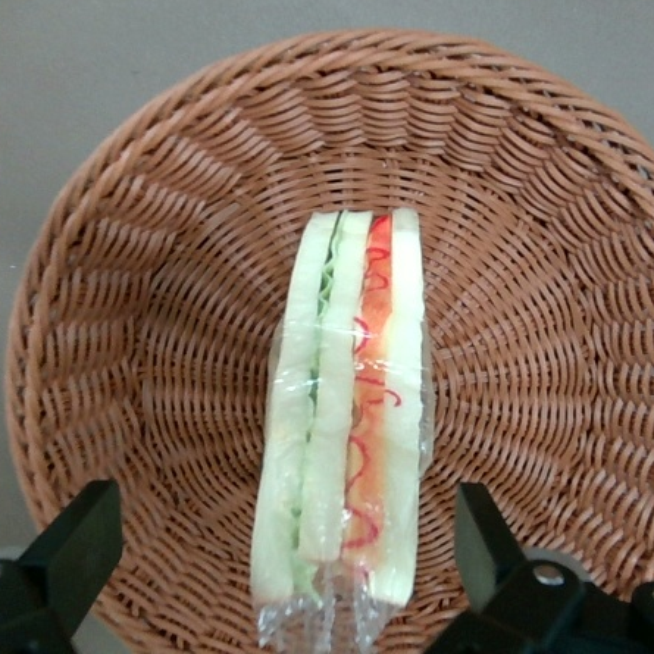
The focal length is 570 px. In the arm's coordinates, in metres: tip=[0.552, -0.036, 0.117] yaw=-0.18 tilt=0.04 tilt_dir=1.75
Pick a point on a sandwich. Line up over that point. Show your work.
Sandwich: at (346, 418)
Going straight down, the gripper lands at: (293, 484)
Error right in the image ≈ 0.017 m
Error up in the image ≈ 0.015 m
Image right, in the arm's axes = (cos(yaw), sin(yaw)) = (cos(-0.18), sin(-0.18)) = (0.984, -0.179)
Image up, in the arm's axes = (-sin(yaw), cos(yaw)) = (0.179, 0.984)
Move = error right × image right + error up × image up = 0.017 × (0.984, -0.179) + 0.015 × (0.179, 0.984) = (0.019, 0.012) m
Goal = tip + move = (0.552, -0.036) + (0.019, 0.012) = (0.571, -0.024) m
Distance to move = √(0.019² + 0.012²) = 0.022 m
Lined up to begin with (within 0.02 m)? 0.022 ≥ 0.02, so no
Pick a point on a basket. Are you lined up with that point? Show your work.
Basket: at (155, 318)
Going straight down, the gripper lands at: (293, 484)
Error right in the image ≈ -0.073 m
Error up in the image ≈ 0.036 m
Image right, in the arm's axes = (cos(yaw), sin(yaw)) = (cos(-0.18), sin(-0.18)) = (0.984, -0.179)
Image up, in the arm's axes = (-sin(yaw), cos(yaw)) = (0.179, 0.984)
Move = error right × image right + error up × image up = -0.073 × (0.984, -0.179) + 0.036 × (0.179, 0.984) = (-0.065, 0.048) m
Goal = tip + move = (0.552, -0.036) + (-0.065, 0.048) = (0.487, 0.012) m
Distance to move = √((-0.065)² + 0.048²) = 0.081 m
Lined up (within 0.02 m)? 0.081 ≥ 0.02, so no
